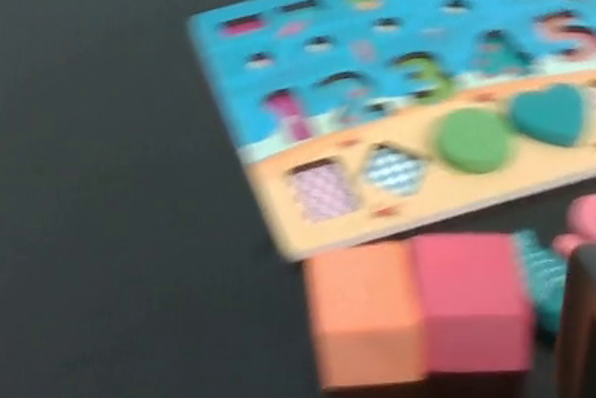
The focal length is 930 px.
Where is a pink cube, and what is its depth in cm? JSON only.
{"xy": [476, 303], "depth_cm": 32.1}
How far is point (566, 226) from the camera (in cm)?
38.1
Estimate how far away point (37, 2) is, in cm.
54.5
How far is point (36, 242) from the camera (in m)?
0.403
